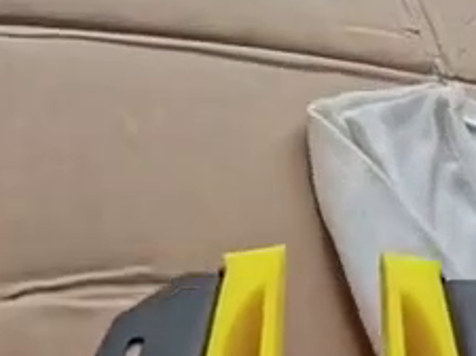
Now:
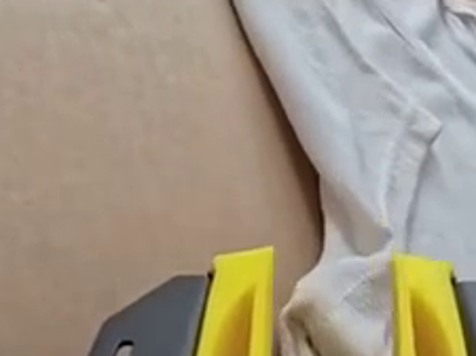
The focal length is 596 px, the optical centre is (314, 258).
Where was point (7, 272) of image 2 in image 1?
out of view
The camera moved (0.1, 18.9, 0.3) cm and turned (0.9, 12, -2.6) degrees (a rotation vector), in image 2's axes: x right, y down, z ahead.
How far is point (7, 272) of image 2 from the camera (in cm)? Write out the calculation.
Same point in image 1: out of view, so can't triangulate
Estimated depth ≈ 18.4 cm
